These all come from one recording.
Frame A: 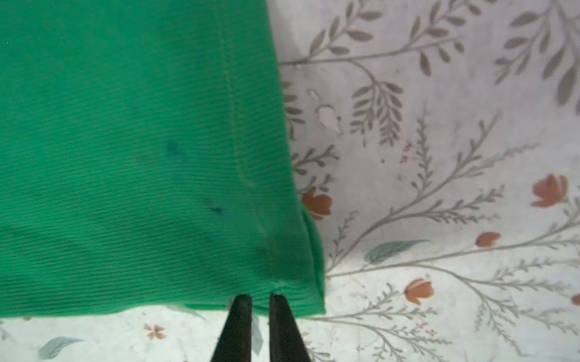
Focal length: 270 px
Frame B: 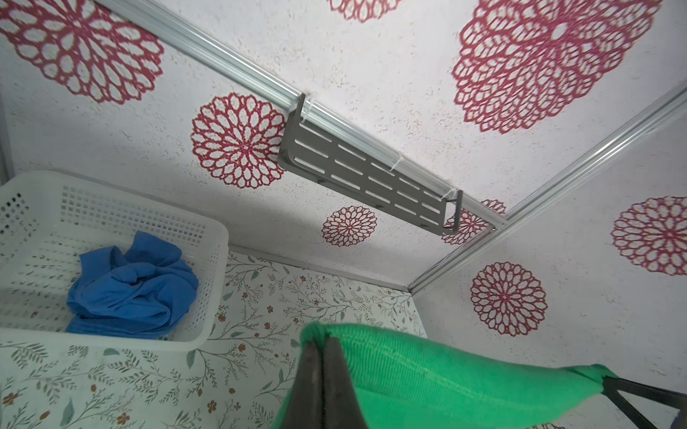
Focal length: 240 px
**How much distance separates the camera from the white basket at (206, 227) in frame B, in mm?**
535 millimetres

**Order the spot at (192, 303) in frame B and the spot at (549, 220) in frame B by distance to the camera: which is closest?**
the spot at (192, 303) in frame B

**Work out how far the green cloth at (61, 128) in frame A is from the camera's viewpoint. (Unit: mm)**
82 millimetres

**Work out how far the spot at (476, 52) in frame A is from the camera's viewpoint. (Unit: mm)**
89 millimetres

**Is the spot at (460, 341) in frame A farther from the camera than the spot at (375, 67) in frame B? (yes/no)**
no

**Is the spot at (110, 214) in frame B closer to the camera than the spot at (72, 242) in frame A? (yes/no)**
no

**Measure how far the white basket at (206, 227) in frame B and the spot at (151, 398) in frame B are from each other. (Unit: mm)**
300 millimetres

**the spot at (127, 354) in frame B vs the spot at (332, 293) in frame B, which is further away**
the spot at (332, 293) in frame B

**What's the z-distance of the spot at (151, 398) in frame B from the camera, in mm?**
378 millimetres

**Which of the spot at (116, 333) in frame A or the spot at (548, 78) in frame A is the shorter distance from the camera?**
the spot at (548, 78) in frame A

